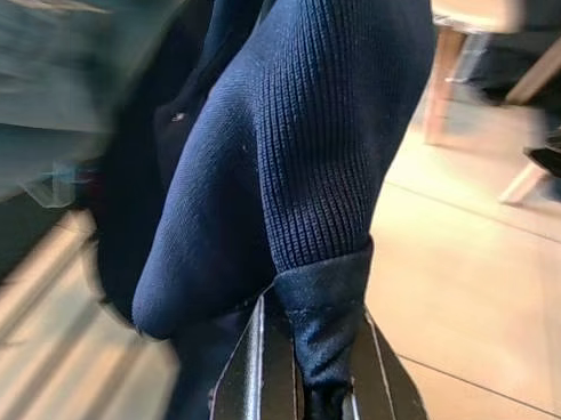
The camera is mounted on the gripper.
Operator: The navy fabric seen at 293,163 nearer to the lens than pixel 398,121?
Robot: yes
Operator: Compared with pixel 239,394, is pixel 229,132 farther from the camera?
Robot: yes
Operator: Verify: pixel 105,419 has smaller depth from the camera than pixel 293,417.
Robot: no
